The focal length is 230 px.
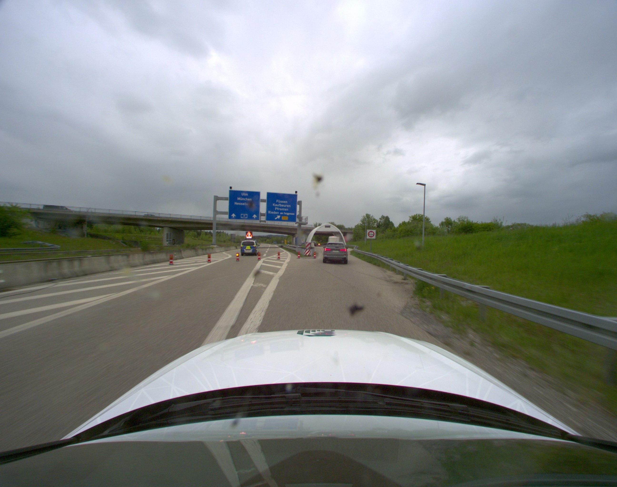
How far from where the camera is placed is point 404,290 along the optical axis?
7.76 metres

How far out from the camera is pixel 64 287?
8139mm

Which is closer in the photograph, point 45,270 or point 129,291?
point 129,291

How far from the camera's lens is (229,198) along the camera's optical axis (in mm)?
38936

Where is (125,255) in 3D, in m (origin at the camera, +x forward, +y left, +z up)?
(14.84, 12.06, -0.83)

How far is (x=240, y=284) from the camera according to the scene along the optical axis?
848 cm

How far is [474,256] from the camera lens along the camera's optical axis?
44.4ft

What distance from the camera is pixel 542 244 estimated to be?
11808mm

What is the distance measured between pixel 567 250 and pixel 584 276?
4.82m

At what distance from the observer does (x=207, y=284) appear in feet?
28.0

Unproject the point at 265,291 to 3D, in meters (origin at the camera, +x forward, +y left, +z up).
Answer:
(7.29, 1.49, -1.54)

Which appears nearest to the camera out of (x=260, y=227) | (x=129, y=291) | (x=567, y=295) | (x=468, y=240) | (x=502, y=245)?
(x=567, y=295)

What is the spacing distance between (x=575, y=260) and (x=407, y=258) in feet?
33.5

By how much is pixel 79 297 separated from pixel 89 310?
1.86m

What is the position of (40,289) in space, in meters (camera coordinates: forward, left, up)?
(7.78, 9.18, -1.57)

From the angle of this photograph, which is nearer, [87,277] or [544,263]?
[544,263]

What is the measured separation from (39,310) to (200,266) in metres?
9.94

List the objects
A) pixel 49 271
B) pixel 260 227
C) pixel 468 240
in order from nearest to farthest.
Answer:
pixel 49 271, pixel 468 240, pixel 260 227

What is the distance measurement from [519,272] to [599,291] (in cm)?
287

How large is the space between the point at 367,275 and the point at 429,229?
31.8 metres

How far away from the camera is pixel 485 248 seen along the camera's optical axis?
15.0m

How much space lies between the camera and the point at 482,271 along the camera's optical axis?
32.7 ft

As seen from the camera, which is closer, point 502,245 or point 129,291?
point 129,291
